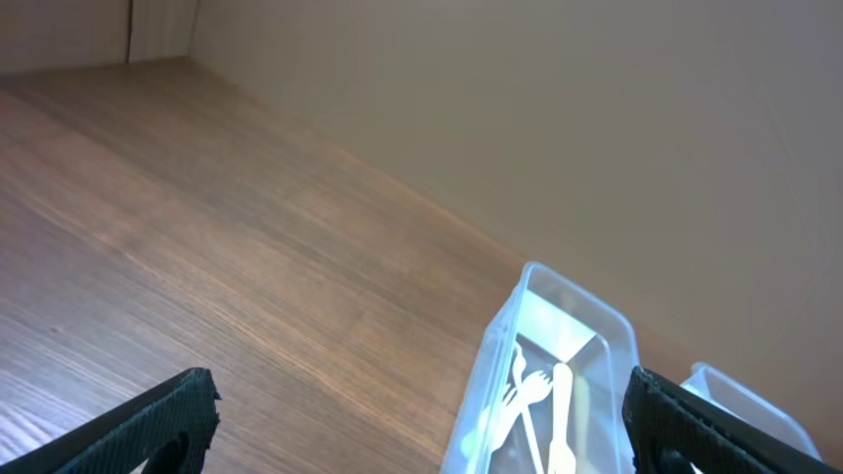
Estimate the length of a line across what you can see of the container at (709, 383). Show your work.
True span ~ 13.5 cm
Edges: (692, 374), (810, 440)
Span in pixels = sqrt((810 - 692)**2 + (440 - 374)**2) = 135 px
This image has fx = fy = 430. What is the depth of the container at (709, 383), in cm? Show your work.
Depth = focal length * true span / span in pixels = 430 * 13.5 / 135 = 43.0 cm
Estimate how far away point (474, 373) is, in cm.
42.3
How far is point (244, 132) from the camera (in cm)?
57.6
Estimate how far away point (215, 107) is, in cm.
59.3
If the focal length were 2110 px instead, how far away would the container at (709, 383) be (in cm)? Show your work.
Depth = focal length * true span / span in pixels = 2110 * 13.5 / 135 = 211.0 cm
